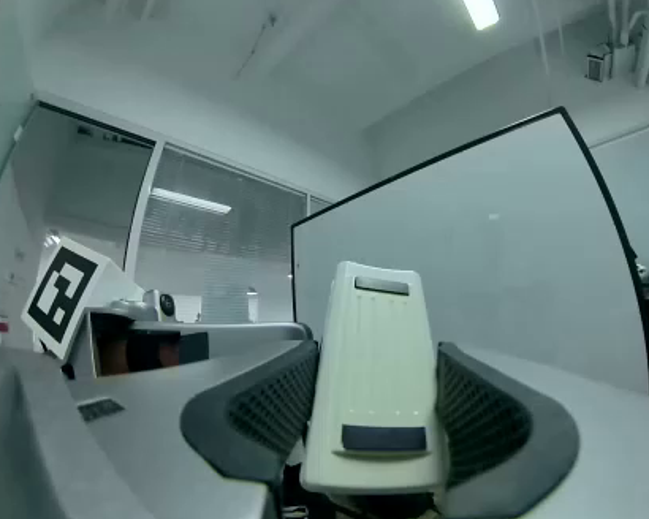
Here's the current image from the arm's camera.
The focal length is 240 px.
### Does the camera see point x=200, y=282 from a shorter distance than the eraser at pixel x=371, y=374?
No.

### Quick one: depth of point x=347, y=136?
The camera sees point x=347, y=136 at a depth of 2.833 metres.

### Range to point x=485, y=328?
The distance from the camera to point x=485, y=328 is 0.532 metres.

### which is nearer, point x=557, y=168 or point x=402, y=328
Depth-wise, of point x=557, y=168 and point x=402, y=328, the nearer is point x=402, y=328.

